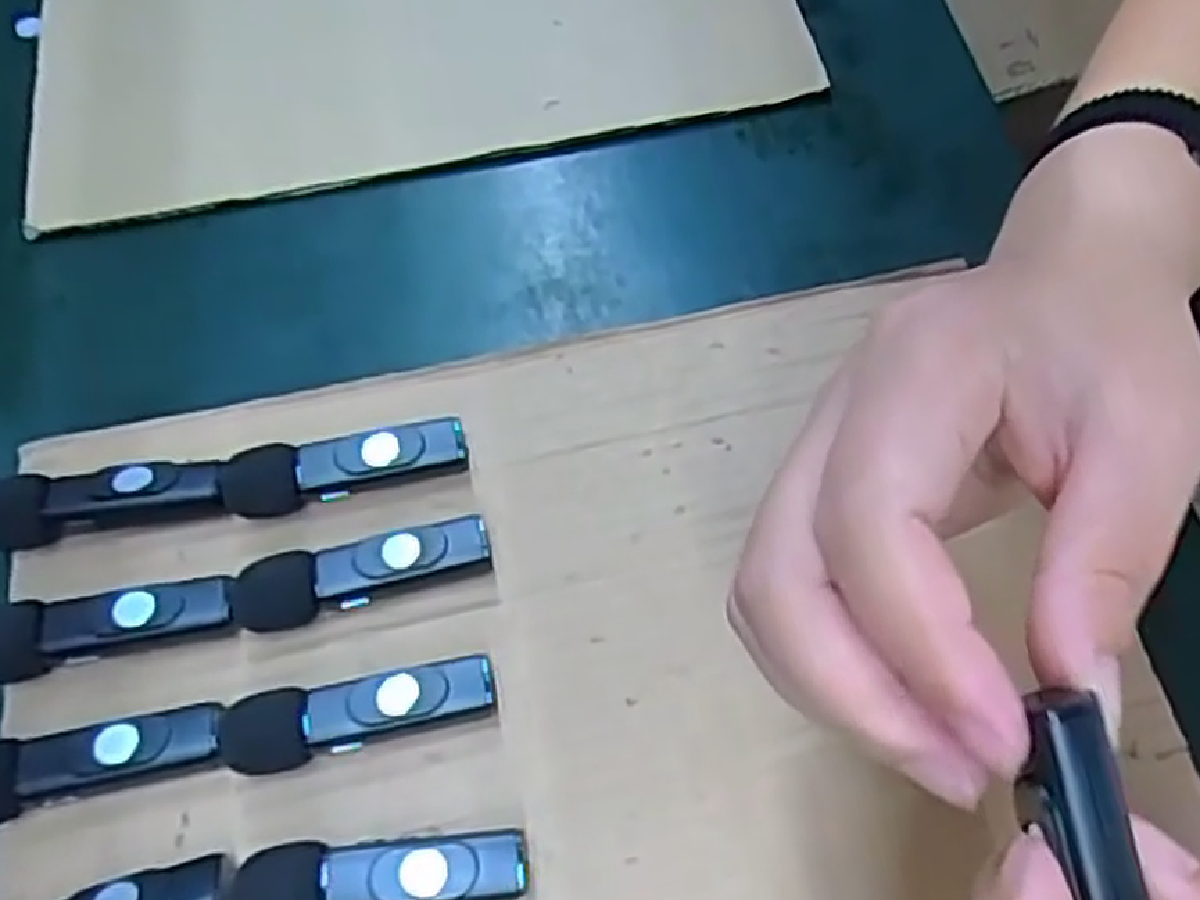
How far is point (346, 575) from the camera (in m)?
0.285
